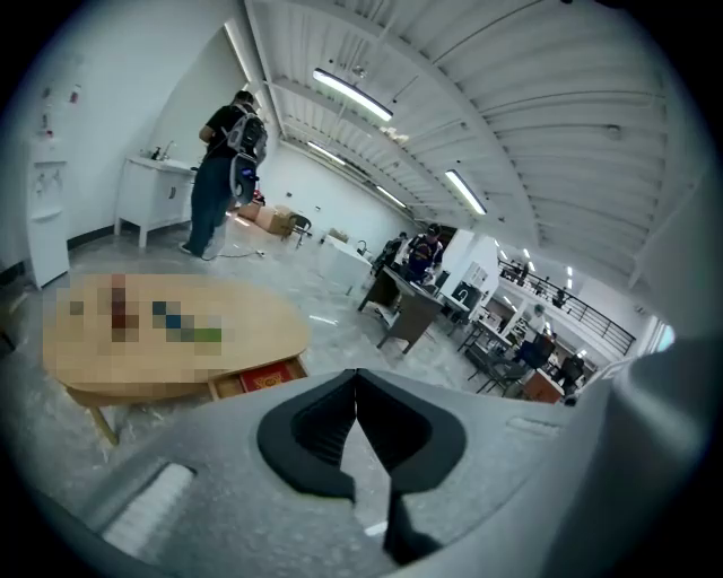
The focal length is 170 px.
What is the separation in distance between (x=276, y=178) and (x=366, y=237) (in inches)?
135.72

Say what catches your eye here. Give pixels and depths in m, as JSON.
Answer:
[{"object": "table", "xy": [244, 355], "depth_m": 0.464}, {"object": "drawer", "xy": [259, 379], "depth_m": 0.479}]

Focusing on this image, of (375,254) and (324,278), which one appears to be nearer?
(324,278)

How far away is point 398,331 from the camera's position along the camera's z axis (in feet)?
5.721

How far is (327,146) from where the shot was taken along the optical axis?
3.905 meters

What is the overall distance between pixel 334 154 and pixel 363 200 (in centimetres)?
160.8

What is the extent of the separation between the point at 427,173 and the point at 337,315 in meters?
3.446

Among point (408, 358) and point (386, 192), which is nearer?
point (408, 358)

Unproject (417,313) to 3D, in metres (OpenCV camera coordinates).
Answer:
(0.622, 0.278, 1.696)

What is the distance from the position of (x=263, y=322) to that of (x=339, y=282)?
2322 mm

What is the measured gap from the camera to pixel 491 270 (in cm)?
459.4

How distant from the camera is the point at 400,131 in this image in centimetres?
229.6

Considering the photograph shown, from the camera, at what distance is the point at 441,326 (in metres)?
3.876

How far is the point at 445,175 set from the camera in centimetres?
286.7

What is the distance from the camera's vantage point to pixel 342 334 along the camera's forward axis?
1.699m

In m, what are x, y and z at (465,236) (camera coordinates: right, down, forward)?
(3.086, -1.424, 4.263)

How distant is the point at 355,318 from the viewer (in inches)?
84.56

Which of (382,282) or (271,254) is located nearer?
(382,282)
